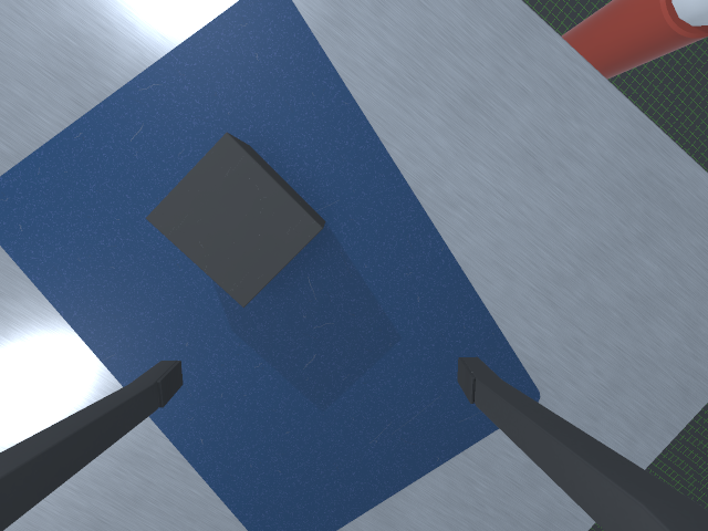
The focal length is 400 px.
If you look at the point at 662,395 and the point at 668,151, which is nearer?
the point at 668,151

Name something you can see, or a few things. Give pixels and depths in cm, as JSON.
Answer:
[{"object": "box", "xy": [237, 219], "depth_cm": 35.1}]

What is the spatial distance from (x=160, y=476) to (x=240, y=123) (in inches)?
17.36

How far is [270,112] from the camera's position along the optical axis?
428 millimetres

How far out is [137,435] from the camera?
0.49 m

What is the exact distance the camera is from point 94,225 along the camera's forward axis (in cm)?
43.9

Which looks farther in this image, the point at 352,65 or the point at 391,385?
the point at 391,385

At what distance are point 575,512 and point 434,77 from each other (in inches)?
23.21

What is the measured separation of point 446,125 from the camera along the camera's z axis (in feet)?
1.45

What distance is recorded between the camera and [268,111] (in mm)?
427

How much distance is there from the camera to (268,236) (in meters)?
0.35

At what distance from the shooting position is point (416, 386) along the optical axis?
492mm

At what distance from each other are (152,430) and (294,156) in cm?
37.5

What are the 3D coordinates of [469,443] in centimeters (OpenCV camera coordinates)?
(14.8, 22.8, 50.9)

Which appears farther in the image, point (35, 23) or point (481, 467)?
point (481, 467)

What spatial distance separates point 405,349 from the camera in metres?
0.48

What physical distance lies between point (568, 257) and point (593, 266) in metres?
0.03

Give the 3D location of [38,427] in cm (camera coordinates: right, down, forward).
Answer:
(-38.2, 19.6, 47.9)
